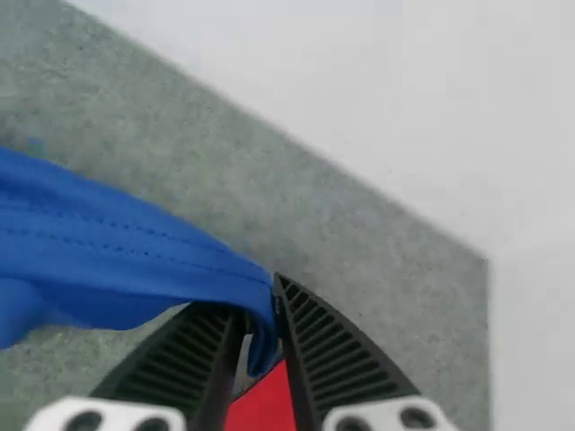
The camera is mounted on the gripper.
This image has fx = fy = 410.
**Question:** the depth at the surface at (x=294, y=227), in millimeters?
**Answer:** 478

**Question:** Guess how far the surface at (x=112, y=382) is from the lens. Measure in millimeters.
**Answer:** 82

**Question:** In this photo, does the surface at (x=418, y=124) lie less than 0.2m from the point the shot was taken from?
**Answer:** no

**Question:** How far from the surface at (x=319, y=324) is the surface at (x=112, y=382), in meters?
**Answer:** 0.050

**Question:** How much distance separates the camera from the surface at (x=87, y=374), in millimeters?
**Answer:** 318

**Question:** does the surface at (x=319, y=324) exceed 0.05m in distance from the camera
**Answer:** yes

